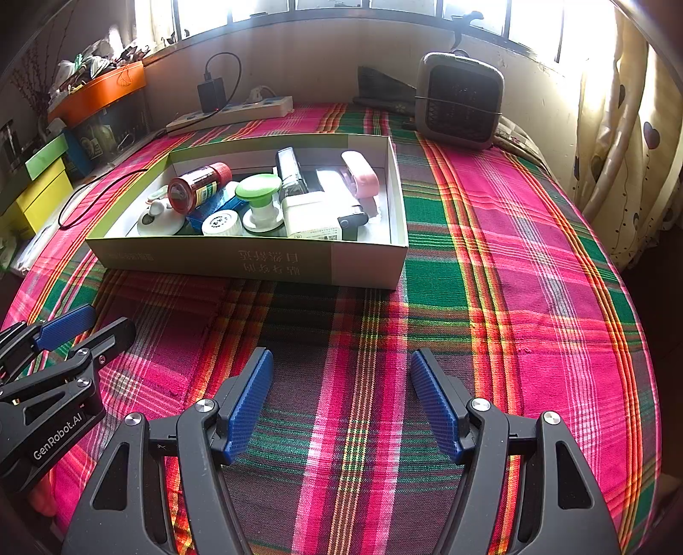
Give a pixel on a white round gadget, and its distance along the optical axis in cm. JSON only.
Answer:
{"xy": [160, 220], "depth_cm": 16.9}

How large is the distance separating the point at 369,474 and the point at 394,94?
0.524 m

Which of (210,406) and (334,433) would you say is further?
(334,433)

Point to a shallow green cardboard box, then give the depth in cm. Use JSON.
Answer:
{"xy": [256, 260], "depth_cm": 13.7}

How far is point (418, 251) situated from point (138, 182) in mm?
265

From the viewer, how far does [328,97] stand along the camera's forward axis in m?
0.429

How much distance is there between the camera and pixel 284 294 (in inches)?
5.81

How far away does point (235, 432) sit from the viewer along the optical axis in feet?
0.223

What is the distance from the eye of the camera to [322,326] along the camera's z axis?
0.136m

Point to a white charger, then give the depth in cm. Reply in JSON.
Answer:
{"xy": [311, 220], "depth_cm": 15.5}

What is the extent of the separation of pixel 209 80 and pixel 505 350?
585mm

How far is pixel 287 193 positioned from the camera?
173 mm

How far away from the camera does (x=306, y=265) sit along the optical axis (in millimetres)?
138

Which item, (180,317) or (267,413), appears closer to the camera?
(267,413)

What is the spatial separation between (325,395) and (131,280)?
0.167 metres

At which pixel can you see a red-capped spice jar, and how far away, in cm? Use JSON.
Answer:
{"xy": [198, 188], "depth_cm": 17.0}

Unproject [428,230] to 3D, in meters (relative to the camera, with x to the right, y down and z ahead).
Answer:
(0.065, -0.042, 0.184)

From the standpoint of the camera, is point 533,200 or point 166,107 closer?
point 533,200

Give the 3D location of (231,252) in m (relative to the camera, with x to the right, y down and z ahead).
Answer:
(-0.059, -0.019, 0.133)

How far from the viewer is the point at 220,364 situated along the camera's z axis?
0.121 m

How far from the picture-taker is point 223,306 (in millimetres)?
143

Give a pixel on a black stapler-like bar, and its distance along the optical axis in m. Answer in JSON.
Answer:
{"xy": [292, 170], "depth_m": 0.180}

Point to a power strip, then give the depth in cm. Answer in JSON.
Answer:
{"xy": [232, 113], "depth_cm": 36.4}
